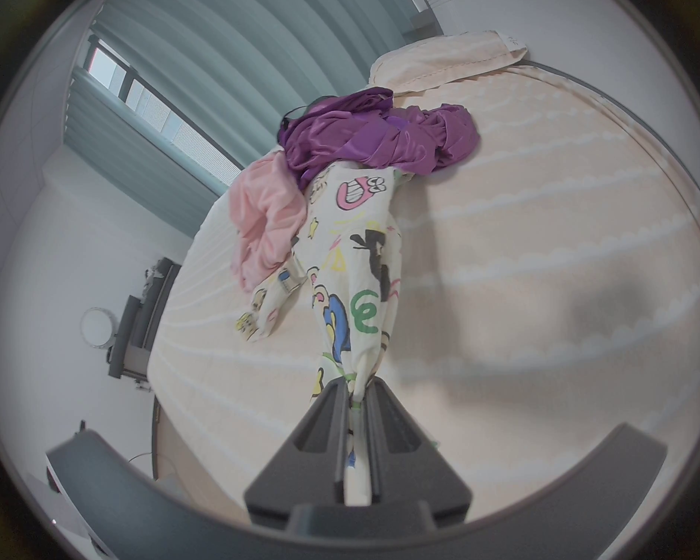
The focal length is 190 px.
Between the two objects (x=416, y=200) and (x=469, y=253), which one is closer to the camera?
(x=469, y=253)

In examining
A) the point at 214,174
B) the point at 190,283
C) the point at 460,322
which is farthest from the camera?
the point at 214,174

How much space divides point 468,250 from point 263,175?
25.6cm

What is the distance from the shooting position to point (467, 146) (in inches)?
7.55

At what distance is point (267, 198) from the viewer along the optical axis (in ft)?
0.708

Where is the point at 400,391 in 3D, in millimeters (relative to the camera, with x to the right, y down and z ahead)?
(40, 88, 138)

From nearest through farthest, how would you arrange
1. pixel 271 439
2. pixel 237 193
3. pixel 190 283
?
pixel 271 439
pixel 237 193
pixel 190 283

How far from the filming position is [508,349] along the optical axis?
0.109 meters

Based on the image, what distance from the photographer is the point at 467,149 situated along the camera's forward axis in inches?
7.64

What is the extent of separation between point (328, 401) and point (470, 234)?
0.180 m

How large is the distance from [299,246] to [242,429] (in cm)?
25.9

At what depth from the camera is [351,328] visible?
0.084m

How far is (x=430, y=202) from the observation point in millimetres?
205

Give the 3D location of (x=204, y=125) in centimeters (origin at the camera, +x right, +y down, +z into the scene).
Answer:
(-118.4, -125.8, 105.5)

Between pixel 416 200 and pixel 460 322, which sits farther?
pixel 416 200

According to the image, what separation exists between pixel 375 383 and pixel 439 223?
172 mm

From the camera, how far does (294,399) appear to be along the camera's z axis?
185mm

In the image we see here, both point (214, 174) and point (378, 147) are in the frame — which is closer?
point (378, 147)

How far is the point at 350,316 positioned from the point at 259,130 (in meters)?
1.725

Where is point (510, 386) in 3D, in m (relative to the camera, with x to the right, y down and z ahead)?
(0.110, 0.073, 0.097)

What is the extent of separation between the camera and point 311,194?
20.5 centimetres

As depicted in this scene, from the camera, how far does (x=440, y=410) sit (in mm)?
116

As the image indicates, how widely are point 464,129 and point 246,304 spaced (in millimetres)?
435
